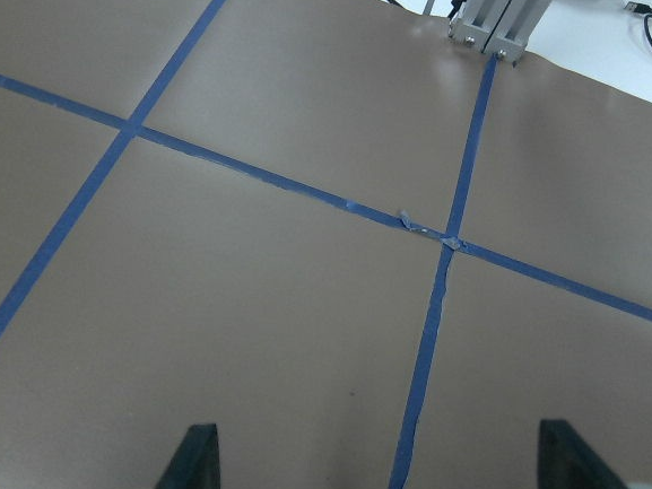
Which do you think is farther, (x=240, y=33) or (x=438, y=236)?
(x=240, y=33)

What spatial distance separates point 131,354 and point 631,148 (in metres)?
0.447

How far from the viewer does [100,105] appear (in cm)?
38.7

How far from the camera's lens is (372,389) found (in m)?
0.323

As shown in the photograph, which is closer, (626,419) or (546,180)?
(626,419)

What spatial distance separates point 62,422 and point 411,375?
0.202 m

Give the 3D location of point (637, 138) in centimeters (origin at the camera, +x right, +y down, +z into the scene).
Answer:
(28.6, -9.8, 47.6)

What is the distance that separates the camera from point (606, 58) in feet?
2.090

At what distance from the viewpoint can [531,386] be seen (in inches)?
13.47

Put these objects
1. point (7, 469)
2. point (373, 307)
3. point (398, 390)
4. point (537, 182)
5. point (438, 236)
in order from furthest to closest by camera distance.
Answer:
1. point (537, 182)
2. point (438, 236)
3. point (373, 307)
4. point (398, 390)
5. point (7, 469)

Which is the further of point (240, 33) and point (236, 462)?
point (240, 33)

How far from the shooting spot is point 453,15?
51.5 centimetres

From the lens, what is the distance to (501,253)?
1.273ft

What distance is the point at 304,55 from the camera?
449 mm

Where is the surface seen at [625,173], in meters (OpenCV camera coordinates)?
(0.260, -0.062, 0.451)

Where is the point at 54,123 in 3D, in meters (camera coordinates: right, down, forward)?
(-0.191, -0.085, 0.373)

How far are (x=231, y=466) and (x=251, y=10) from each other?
373 mm

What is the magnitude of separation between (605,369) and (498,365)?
7.9 cm

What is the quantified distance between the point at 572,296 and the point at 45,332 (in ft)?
1.151

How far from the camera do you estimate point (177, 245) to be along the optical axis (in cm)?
34.5

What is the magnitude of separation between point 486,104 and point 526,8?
0.085 metres

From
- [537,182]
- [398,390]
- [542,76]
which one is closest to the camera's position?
[398,390]

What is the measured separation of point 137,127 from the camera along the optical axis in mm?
384
